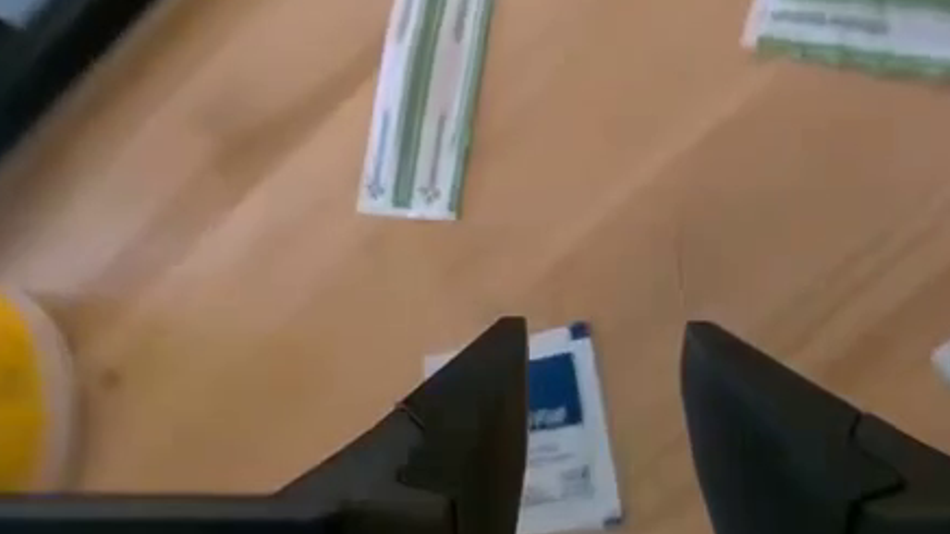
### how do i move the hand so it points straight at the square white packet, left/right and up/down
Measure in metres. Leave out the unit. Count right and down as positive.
-0.010, 0.055

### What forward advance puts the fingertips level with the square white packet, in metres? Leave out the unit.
0.058

